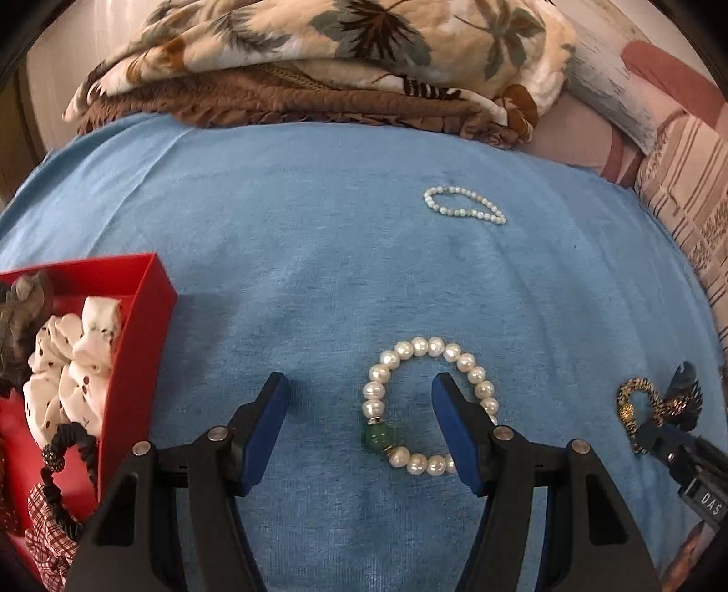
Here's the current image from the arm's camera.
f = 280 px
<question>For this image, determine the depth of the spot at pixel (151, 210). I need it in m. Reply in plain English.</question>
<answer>The spot at pixel (151, 210) sits about 0.178 meters away.</answer>
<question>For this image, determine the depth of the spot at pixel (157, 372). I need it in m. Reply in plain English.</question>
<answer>The spot at pixel (157, 372) sits about 0.113 meters away.</answer>
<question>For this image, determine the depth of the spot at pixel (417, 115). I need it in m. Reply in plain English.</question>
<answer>The spot at pixel (417, 115) sits about 0.311 meters away.</answer>
